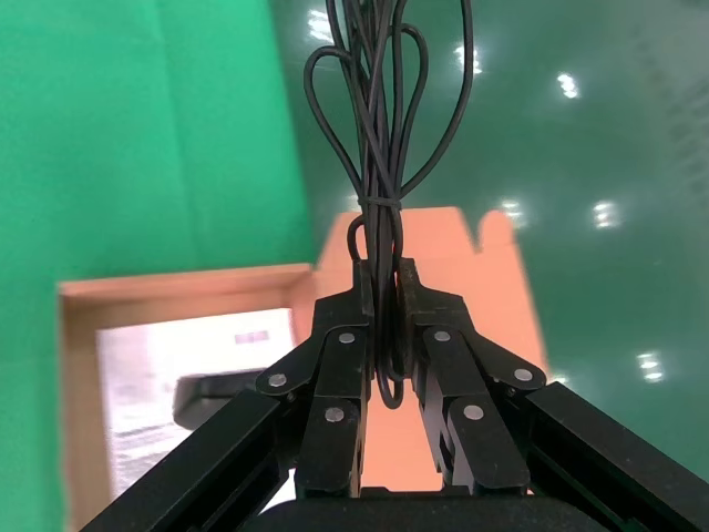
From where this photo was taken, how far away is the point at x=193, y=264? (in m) Approximately 0.387 meters.
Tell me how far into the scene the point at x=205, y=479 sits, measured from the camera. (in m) 0.077 meters or so.
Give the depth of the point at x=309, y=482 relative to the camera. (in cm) Approximately 7.4 centimeters.
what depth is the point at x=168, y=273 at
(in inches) It's 14.7 inches away.
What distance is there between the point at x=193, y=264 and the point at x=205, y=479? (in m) Roughly 0.329 meters.
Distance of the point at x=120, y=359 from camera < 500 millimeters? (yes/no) yes
